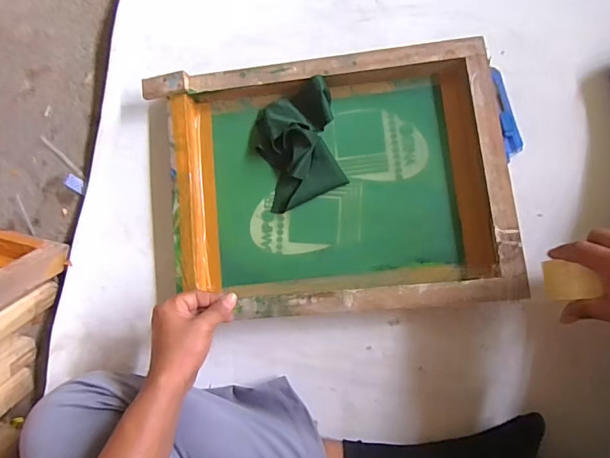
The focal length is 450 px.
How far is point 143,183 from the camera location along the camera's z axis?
70.4 cm

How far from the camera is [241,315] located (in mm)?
603

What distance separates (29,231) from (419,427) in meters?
0.658

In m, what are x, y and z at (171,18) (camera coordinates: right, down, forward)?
(-0.212, -0.334, 0.716)

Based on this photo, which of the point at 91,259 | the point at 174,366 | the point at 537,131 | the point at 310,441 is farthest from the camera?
the point at 91,259

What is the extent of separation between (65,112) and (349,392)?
0.627 m

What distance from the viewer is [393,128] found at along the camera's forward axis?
65.3 centimetres

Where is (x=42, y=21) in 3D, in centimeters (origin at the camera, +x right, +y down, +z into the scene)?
(-45.0, -35.5, 77.4)

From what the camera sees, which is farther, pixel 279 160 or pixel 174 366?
pixel 279 160

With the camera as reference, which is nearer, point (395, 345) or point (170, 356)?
point (170, 356)

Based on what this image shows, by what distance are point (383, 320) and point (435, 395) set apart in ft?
0.383

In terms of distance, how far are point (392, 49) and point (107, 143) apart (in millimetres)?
453

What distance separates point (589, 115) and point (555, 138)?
52mm

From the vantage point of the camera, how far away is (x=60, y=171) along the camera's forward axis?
736 millimetres

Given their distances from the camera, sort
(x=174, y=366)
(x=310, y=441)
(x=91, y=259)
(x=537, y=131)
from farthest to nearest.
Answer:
(x=91, y=259) > (x=537, y=131) > (x=310, y=441) > (x=174, y=366)

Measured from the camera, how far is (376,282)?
623 mm

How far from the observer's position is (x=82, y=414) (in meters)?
0.505

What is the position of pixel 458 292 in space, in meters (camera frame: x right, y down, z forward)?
(0.194, 0.081, 0.571)

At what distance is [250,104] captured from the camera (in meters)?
0.679

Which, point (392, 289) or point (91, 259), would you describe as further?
point (91, 259)

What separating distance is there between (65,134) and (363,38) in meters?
0.499

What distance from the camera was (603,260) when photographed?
1.476 ft

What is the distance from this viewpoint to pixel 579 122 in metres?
0.615
